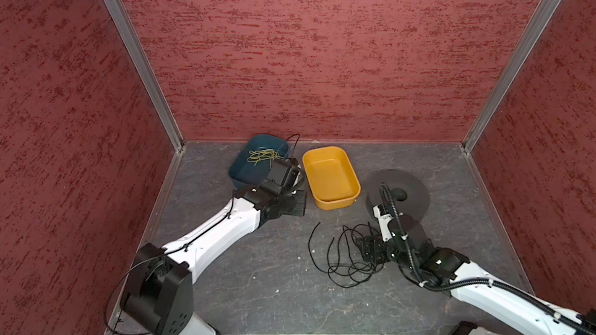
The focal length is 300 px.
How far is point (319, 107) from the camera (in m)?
1.130
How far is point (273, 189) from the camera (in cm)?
66.2
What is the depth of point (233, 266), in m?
0.920
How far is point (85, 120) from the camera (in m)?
0.763
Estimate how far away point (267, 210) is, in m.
0.609
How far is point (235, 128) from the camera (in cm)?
123.2
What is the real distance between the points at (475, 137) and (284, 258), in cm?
89.7
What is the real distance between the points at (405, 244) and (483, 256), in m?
0.464
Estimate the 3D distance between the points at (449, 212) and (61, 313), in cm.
111.7
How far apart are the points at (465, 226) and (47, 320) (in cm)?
115.1
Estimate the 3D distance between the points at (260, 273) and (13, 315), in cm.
53.0
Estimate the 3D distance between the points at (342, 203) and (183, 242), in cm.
59.0
